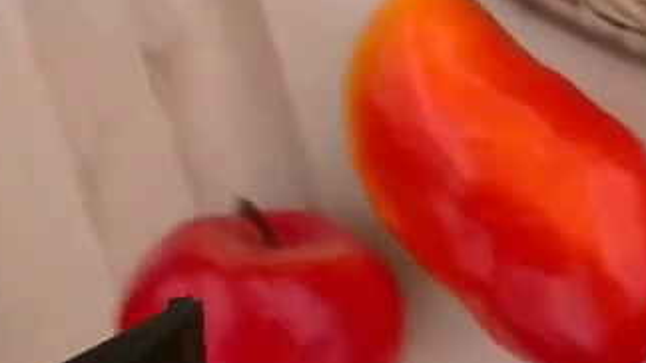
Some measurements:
Which direction, right or left from the camera's perspective, does the pepper at [515, 186] travel if someone pushes it directly away from the glossy red apple?
Answer: Right.
A bar sliding in from the left side of the image would reach which one last, the glossy red apple or the pepper at [515, 186]?
Answer: The pepper.
